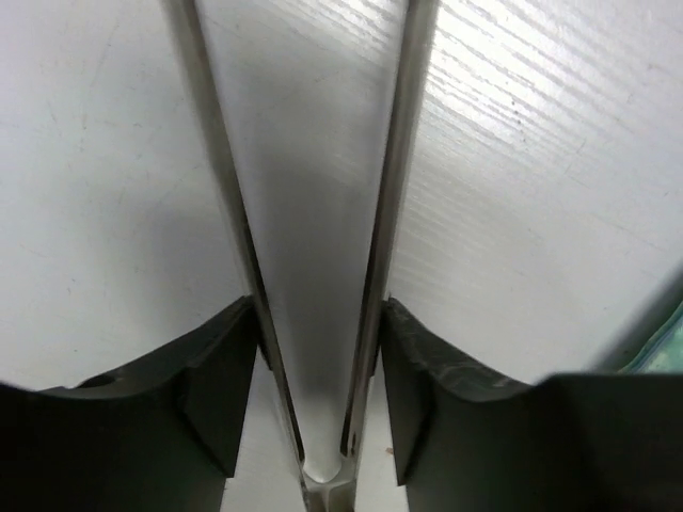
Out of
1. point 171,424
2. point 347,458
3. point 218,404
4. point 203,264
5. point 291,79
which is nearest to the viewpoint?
point 171,424

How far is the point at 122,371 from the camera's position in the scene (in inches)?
3.18

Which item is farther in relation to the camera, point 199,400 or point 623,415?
point 199,400

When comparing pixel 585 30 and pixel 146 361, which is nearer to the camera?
pixel 146 361

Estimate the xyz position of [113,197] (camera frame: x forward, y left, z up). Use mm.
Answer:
(135, 71, 20)

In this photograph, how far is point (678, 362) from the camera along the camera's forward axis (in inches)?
5.87

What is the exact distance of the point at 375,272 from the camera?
0.470ft

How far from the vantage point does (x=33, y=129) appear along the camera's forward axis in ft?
0.414

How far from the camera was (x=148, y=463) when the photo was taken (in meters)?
0.065

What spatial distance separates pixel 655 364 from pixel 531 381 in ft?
0.137

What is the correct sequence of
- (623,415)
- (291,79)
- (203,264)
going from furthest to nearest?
(203,264)
(291,79)
(623,415)

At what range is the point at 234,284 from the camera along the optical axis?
0.147 metres

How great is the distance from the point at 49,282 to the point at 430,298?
13.6 cm

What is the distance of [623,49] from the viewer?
11.5 centimetres

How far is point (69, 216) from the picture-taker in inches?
5.41

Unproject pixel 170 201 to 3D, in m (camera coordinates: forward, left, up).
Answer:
(0.135, 0.053, 0.019)

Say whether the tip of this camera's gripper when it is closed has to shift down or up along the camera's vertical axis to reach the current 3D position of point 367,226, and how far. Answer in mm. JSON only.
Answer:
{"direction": "up", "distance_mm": 28}

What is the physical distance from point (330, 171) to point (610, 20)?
87 mm

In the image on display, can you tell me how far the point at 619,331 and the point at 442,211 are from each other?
0.273 ft

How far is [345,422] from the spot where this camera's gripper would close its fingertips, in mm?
57

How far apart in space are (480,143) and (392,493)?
0.157 meters

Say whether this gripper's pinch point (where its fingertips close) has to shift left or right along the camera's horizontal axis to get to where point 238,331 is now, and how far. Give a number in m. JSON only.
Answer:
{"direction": "left", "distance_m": 0.021}

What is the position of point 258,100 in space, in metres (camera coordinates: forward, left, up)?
(0.122, 0.022, 0.047)

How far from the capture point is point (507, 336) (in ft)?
0.505

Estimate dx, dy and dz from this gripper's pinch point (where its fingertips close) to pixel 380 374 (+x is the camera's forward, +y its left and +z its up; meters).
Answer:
(0.013, -0.024, -0.028)

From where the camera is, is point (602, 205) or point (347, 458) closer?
point (602, 205)
